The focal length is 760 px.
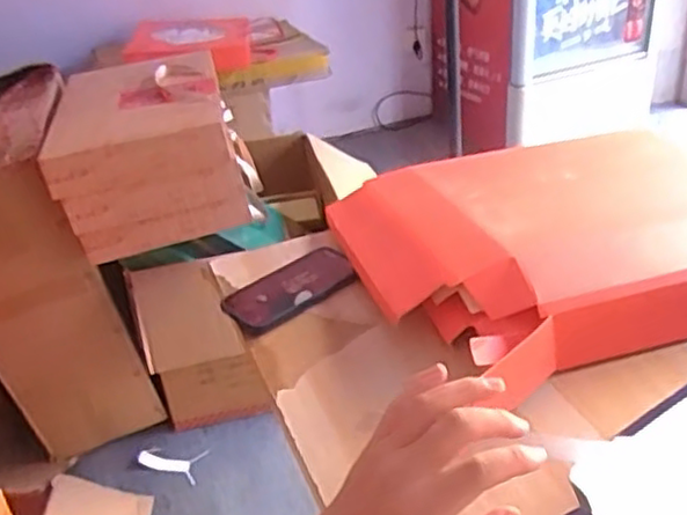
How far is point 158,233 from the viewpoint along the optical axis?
5.100ft

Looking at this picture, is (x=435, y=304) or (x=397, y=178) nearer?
(x=435, y=304)

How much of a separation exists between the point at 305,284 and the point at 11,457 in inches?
49.68

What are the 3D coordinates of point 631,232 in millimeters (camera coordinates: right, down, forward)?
(309, -27, 792)

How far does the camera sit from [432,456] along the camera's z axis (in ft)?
1.473

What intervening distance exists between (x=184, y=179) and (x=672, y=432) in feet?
3.461

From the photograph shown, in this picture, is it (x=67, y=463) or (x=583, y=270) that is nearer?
(x=583, y=270)

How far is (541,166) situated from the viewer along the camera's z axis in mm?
1044

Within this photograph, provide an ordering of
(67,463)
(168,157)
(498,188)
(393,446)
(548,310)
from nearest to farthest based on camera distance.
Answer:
(393,446) < (548,310) < (498,188) < (168,157) < (67,463)

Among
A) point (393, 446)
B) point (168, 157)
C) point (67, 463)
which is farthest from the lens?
point (67, 463)

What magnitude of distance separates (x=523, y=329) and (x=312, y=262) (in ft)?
1.031

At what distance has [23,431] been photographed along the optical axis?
190.8cm

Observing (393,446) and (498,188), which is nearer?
(393,446)

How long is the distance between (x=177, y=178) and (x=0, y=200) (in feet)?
1.045

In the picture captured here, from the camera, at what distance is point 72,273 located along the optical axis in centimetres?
157.9

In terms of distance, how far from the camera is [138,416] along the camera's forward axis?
184.1cm

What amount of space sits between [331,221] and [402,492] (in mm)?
596

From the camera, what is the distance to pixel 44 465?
1829mm

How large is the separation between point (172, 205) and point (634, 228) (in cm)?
96.2

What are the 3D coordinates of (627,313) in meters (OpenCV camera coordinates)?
(0.290, 0.057, 0.758)

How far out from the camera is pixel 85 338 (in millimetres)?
1660

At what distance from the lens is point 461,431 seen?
458 millimetres

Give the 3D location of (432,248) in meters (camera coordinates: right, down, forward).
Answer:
(0.101, -0.011, 0.853)
